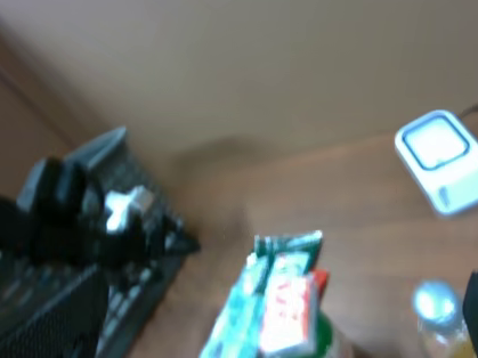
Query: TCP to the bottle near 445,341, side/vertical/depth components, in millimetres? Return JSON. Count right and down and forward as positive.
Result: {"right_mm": 112, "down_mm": 158, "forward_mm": 109}
